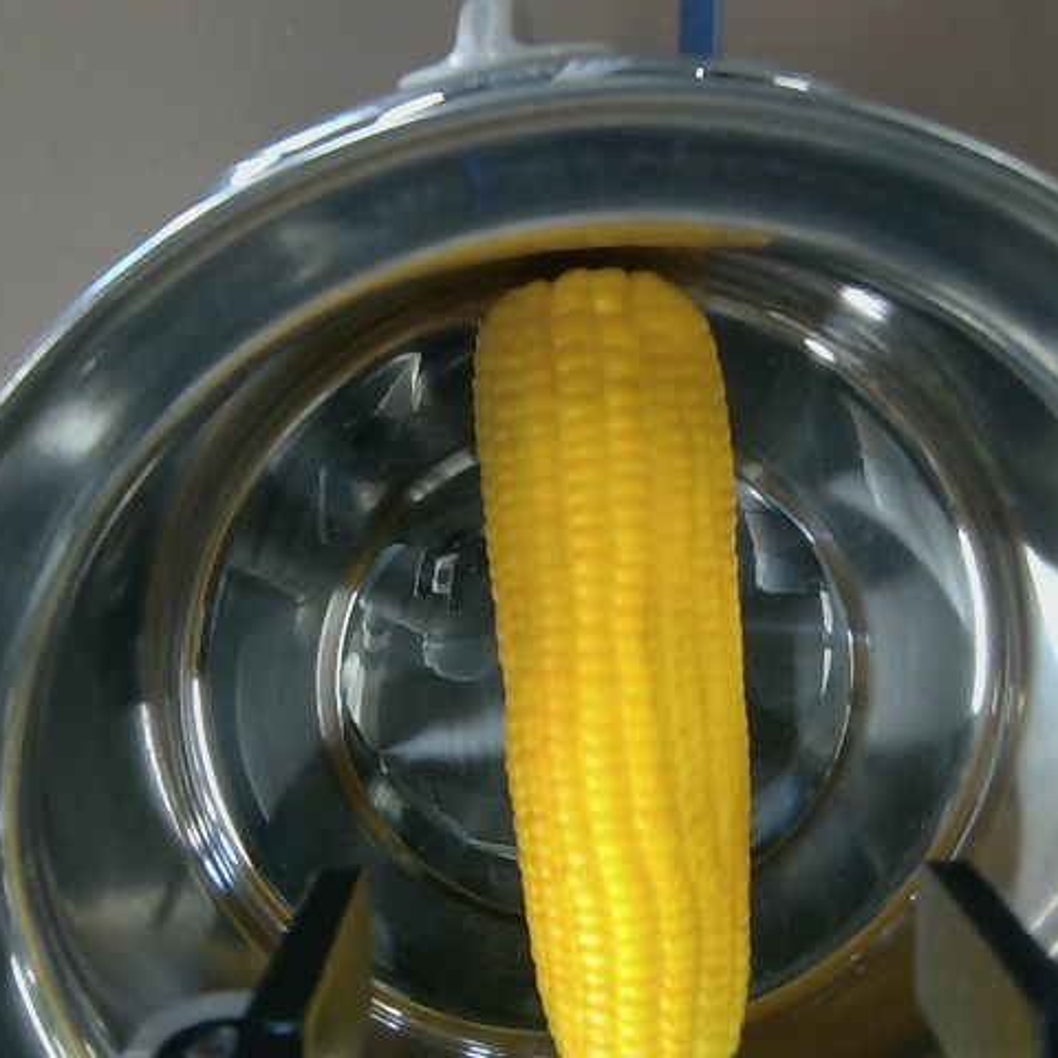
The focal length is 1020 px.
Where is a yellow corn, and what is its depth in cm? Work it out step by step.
Position in the image: (598, 380)
Opposite edges: (505, 677), (738, 656)
Span in the image = √((738 - 505)² + (677 - 656)²) = 234 px
True span ≈ 4.3 cm
Distance = focal length × true span / span in the image = 1020 × 4.3 / 234 = 18.7 cm
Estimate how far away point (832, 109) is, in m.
0.136
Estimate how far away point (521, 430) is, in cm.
17.9
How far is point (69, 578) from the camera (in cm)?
15.8
